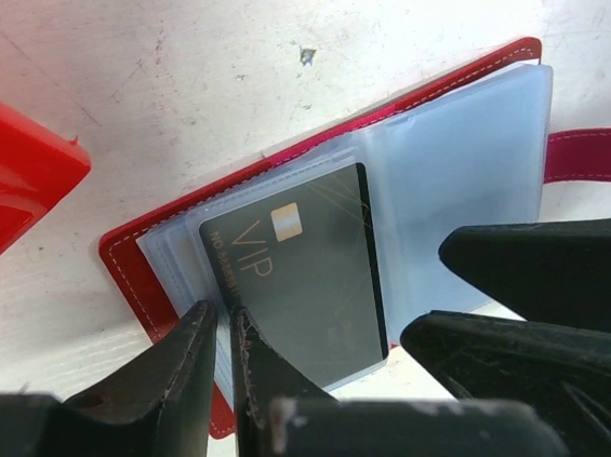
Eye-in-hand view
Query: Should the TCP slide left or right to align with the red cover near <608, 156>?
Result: right
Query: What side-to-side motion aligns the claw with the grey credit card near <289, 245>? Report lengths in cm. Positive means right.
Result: 2.1
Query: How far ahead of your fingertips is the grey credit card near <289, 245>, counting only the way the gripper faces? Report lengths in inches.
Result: 0.6
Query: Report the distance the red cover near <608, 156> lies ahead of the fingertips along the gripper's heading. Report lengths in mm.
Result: 51
